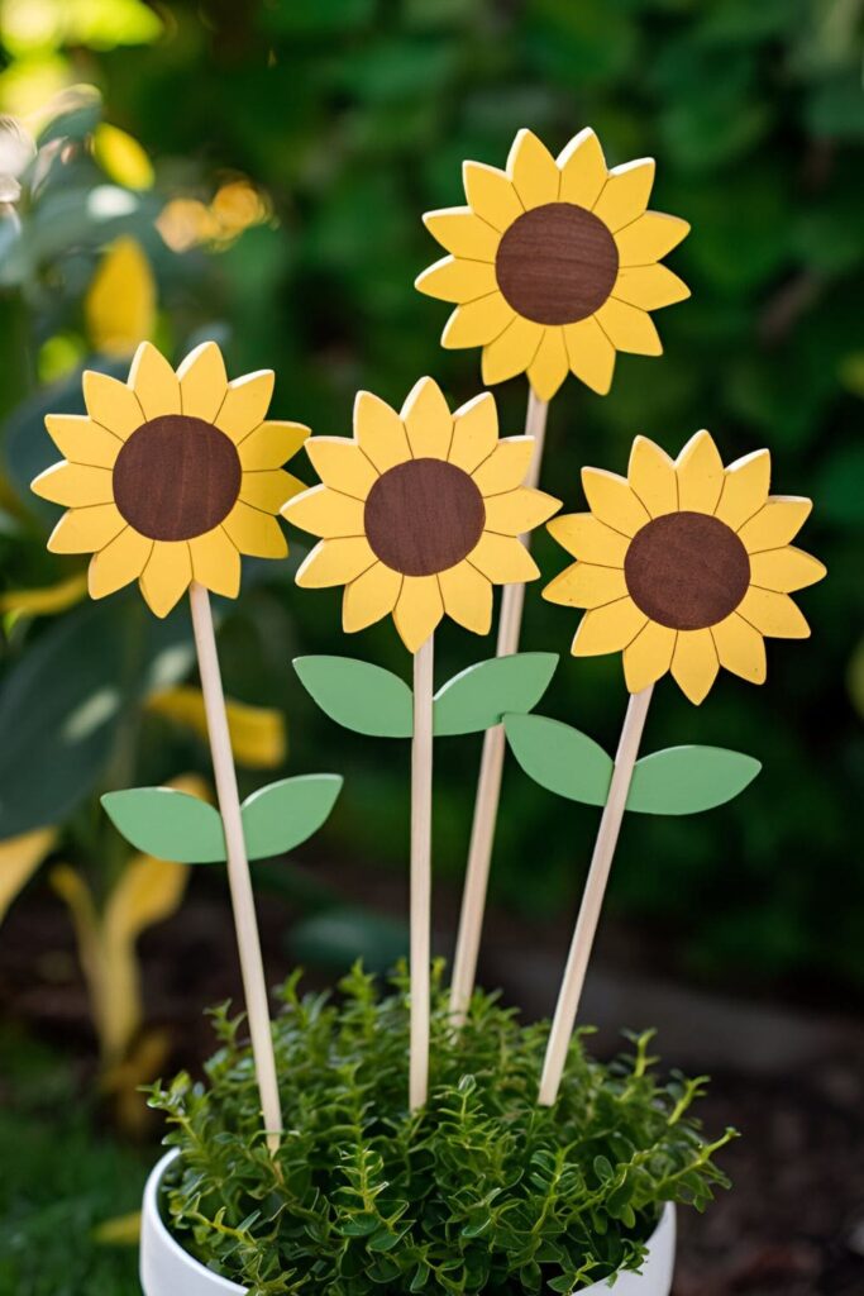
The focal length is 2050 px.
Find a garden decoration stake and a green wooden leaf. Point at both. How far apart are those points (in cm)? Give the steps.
Garden decoration stake: at (545, 323), depth ≈ 61.1 cm
Green wooden leaf: at (690, 778), depth ≈ 59.9 cm
Gap across the image ≈ 14.1 cm
Depth gap = 61.1 - 59.9 = 1.2 cm
Total distance = √(gap across the image² + depth gap²) = √(14.1² + 1.2²) = 14.2 cm
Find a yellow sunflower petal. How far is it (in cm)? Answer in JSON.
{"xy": [380, 432], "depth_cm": 56.0}
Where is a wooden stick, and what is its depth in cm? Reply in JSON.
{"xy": [491, 771], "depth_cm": 64.1}
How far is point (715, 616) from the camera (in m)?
0.576
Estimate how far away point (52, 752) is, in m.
0.804
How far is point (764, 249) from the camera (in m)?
0.944
